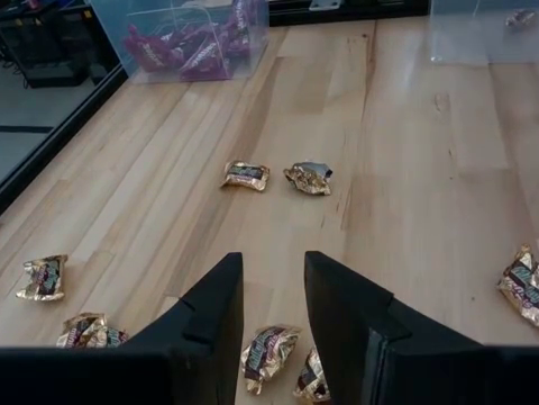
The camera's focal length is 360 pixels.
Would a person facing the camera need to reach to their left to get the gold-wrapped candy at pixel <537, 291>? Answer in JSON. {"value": "yes"}
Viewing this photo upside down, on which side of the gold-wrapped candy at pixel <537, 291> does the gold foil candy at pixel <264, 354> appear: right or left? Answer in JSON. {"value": "right"}
